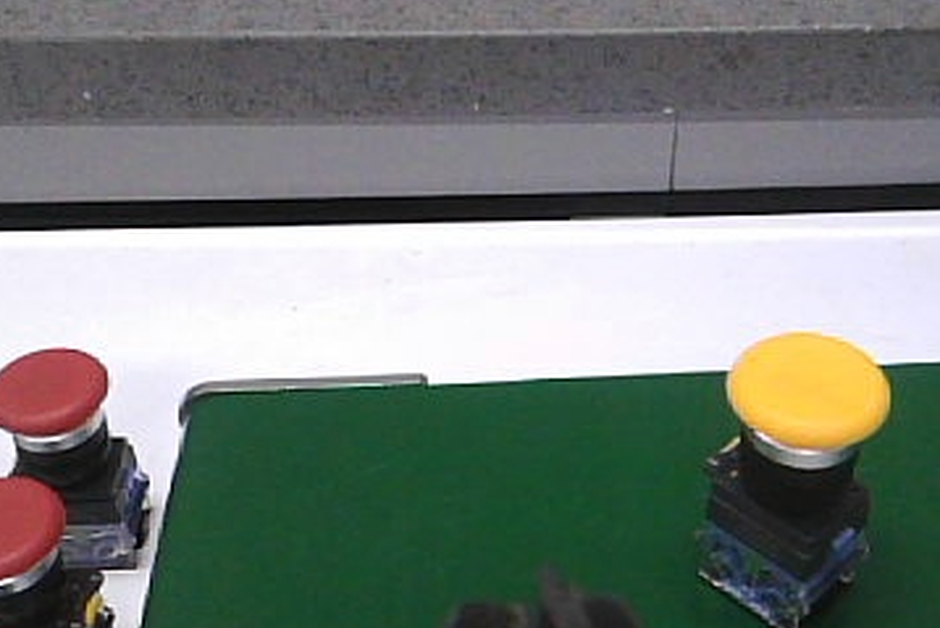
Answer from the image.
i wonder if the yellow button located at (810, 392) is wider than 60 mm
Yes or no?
No.
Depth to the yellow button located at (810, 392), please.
303 mm.
